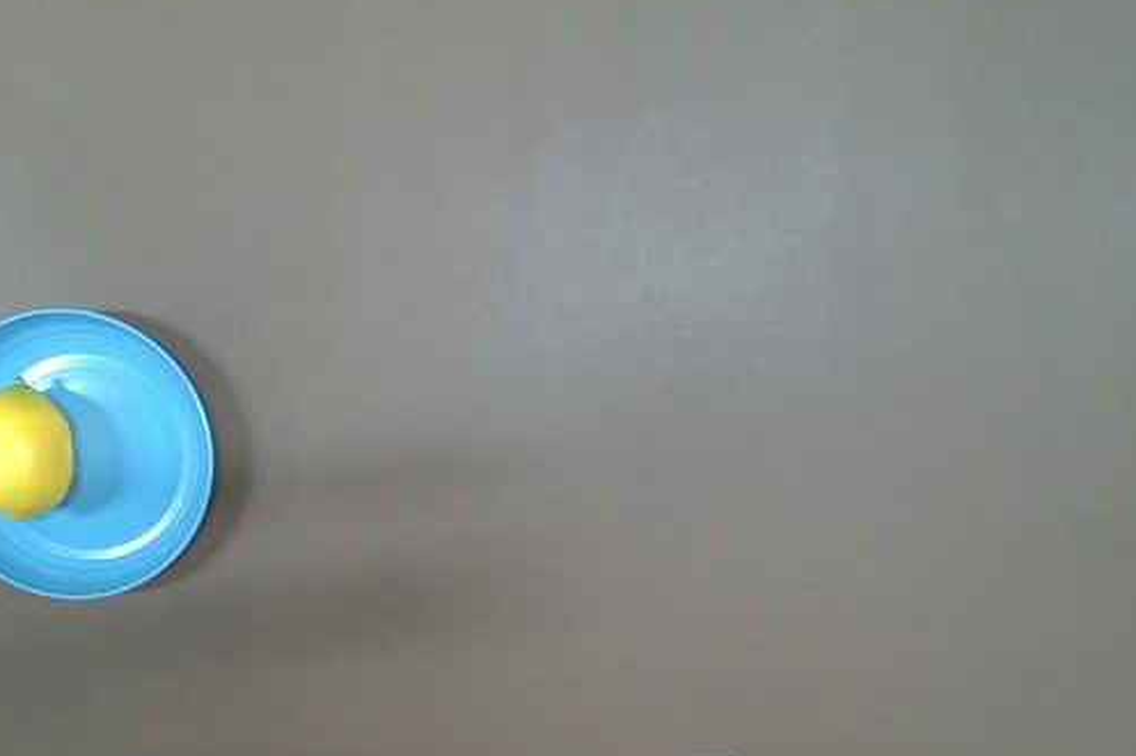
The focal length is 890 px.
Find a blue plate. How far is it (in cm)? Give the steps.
Pixel: (136, 505)
Opposite edges: (68, 310), (68, 596)
Apparent size = 596 − 310 = 286 px
Physical size ≈ 19.7 cm
Distance from the camera = focal length × physical size ÷ apparent size = 890 × 19.7 ÷ 286 = 61.3 cm
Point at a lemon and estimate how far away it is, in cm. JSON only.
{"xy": [19, 436], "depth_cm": 55.5}
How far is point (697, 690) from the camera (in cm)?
63.2
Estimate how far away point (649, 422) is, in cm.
60.7
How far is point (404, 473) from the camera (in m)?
0.616
